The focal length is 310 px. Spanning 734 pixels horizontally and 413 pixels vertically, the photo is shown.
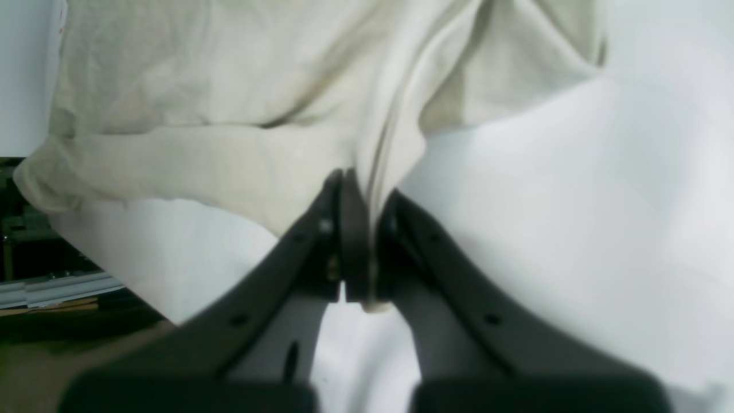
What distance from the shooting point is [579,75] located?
0.097 meters

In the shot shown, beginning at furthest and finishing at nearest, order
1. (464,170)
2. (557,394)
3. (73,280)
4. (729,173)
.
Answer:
(73,280), (464,170), (729,173), (557,394)

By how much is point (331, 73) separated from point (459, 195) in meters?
0.088

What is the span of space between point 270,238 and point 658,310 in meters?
0.178

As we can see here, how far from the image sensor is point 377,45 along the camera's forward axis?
0.143 metres

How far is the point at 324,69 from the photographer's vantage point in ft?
0.521

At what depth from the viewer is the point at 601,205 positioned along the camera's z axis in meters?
0.103

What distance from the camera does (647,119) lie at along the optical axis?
0.095 metres

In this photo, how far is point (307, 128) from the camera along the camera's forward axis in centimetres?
16.8

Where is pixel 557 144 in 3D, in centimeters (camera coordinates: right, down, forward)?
(6.7, -2.2, 11.0)

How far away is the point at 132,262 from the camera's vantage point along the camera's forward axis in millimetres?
372

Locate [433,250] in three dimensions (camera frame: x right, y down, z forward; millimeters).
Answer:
(17, 11, 78)

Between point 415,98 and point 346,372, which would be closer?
point 415,98

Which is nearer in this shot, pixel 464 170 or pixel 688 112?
pixel 688 112

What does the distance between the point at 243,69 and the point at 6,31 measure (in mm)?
799

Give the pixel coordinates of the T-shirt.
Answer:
(200, 115)

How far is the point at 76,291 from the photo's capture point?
843 mm

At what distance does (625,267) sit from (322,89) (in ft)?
0.481
